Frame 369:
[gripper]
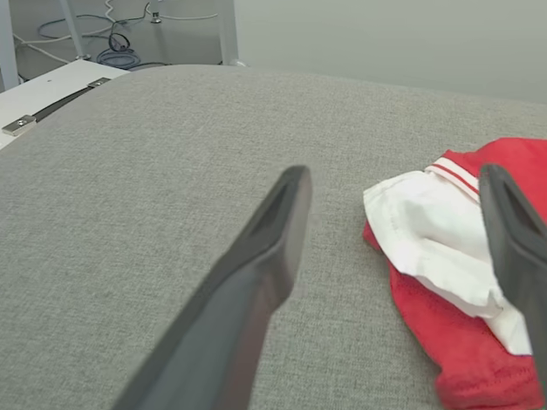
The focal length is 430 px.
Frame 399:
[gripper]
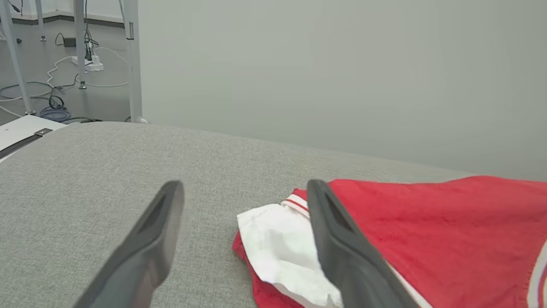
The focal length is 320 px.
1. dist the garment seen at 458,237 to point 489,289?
47 millimeters
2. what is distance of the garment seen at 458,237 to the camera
280 millimeters
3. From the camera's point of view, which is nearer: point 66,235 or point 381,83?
point 66,235
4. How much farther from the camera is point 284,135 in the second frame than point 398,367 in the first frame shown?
519 millimeters
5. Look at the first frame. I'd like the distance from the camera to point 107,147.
356 millimeters
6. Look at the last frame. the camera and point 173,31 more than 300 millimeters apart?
yes
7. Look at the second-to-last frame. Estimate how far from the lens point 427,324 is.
199 millimeters
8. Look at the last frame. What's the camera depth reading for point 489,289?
245 millimeters
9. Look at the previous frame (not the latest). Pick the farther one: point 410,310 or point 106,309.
point 106,309
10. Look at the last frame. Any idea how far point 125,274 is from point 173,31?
645 millimeters
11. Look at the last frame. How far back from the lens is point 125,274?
64 millimeters
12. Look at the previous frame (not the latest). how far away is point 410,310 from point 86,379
149 millimeters
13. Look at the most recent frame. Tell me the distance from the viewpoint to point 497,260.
268 millimeters
